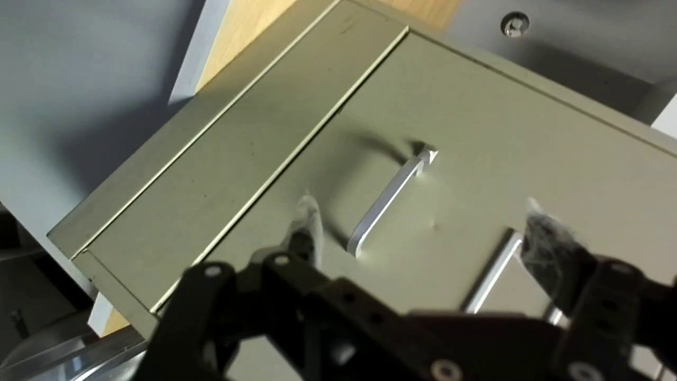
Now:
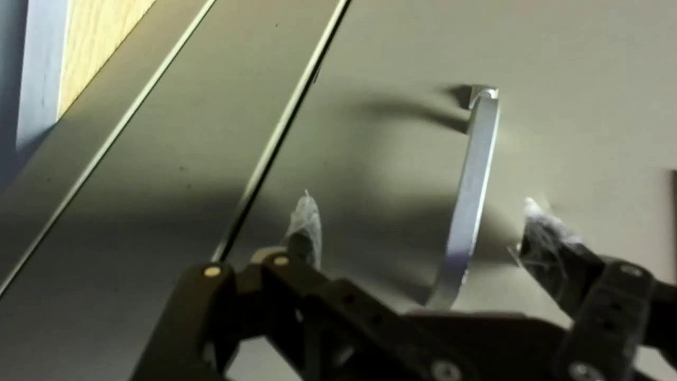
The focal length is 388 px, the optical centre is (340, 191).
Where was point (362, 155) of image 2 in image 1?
[347, 166]
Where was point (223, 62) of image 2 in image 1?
[291, 85]
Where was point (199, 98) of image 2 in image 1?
[271, 105]
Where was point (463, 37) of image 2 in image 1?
[437, 111]
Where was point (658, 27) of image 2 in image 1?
[561, 140]
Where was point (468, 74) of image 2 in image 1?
[430, 133]
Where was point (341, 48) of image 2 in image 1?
[362, 96]
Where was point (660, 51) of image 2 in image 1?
[551, 157]
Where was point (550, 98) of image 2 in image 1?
[467, 166]
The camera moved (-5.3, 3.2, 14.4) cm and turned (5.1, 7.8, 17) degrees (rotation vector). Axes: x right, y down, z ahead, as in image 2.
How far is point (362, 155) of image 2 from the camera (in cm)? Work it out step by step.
Same point in image 1: (347, 166)
Lens distortion: small
Corrected for the turn = (347, 166) rotated by (-5.1, -7.8, -17) degrees = (292, 207)
Shift in x = 292 − 362 = -70 px
Pixels from centre = 292 − 340 = -48 px
Depth = (focal length × move right − pixels from centre × move ahead) / shift = (388 × (-5.3) − (-48) × 14.4) / (-70) = (-2056.4 − (-691.2)) / (-70) = -1365.2 / (-70) = 19.5 cm
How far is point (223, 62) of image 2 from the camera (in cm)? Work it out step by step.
Same point in image 1: (291, 85)
Lens distortion: small
Corrected for the turn = (291, 85) rotated by (-5.1, -7.8, -17) degrees = (214, 145)
Shift in y = 145 − 62 = 83 px
Pixels from centre = 145 − 191 = -46 px
Depth = (focal length × move down − pixels from centre × move ahead) / shift = (388 × 3.2 − (-46) × 14.4) / 83 = (1241.6 − (-662.4)) / 83 = 1904 / 83 = 22.9 cm
